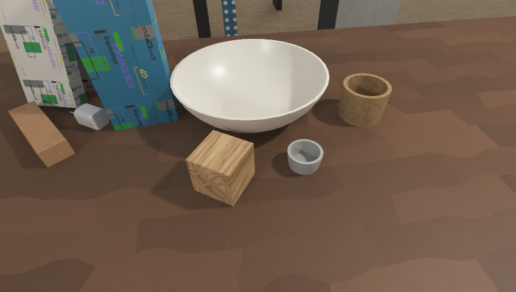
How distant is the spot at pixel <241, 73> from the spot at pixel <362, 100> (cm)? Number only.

18.3

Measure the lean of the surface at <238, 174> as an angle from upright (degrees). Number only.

0

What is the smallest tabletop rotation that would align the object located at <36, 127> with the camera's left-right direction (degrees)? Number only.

44

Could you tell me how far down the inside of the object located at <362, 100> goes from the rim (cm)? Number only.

3.9

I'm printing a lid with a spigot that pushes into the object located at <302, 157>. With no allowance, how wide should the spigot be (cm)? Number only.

3.2

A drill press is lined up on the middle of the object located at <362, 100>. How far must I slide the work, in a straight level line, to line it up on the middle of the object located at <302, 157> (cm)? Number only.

12.1

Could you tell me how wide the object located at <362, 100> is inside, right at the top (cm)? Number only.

4.8

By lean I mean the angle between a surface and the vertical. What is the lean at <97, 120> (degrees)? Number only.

0

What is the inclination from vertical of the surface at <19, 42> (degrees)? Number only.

17

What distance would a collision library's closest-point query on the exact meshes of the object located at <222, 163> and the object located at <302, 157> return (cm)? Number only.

3.7

